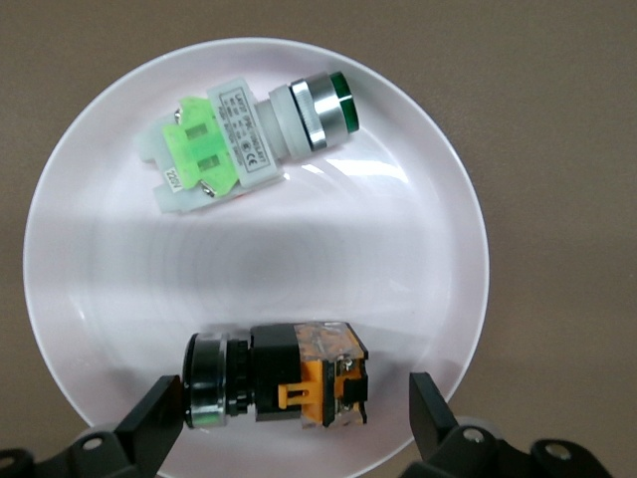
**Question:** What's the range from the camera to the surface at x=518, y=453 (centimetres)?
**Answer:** 10.3cm

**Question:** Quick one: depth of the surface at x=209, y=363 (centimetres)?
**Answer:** 13.9cm

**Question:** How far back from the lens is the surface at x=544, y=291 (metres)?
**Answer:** 0.171m

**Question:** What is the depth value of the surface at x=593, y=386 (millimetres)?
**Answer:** 175mm

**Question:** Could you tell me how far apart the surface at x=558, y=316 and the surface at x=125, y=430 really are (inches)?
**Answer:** 7.0in

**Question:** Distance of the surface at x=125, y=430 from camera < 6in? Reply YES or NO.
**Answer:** YES

